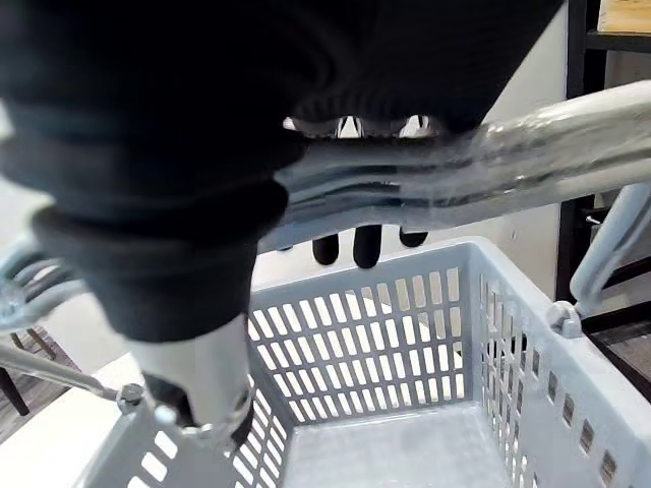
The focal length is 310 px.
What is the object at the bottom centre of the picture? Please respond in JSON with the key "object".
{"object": "plastic basket"}
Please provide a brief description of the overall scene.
A dark, ribbed gripper component fills much of the upper left of the view, above a light grey plastic basket with slotted sides. The basket appears empty and rests on a white surface. A pale wall and a dark shelving frame are visible in the background.
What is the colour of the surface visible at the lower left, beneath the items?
White
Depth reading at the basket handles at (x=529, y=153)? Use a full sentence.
The basket handles at (x=529, y=153) lies at roughly 8.6 cm from the camera.
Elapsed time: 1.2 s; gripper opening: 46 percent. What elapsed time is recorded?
1.2 s
